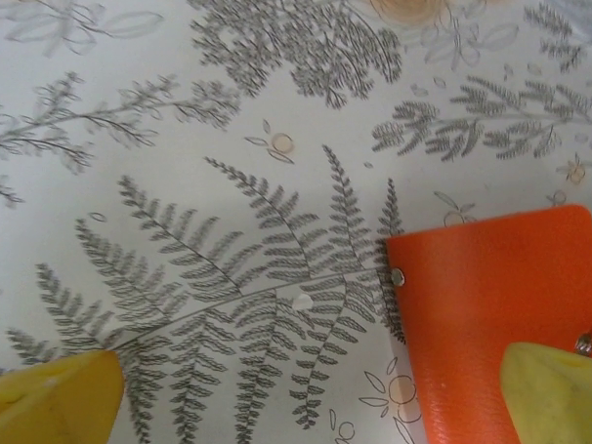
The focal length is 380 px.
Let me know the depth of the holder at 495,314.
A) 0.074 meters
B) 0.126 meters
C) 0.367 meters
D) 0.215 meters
B)
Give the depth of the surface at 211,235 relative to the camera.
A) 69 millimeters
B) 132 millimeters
B)
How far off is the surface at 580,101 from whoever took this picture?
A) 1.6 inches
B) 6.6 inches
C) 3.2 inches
B)
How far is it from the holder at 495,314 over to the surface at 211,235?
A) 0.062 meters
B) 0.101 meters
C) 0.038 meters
B)
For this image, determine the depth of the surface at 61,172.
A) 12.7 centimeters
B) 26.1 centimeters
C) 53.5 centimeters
A)
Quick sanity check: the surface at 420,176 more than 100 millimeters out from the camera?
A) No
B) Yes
B)
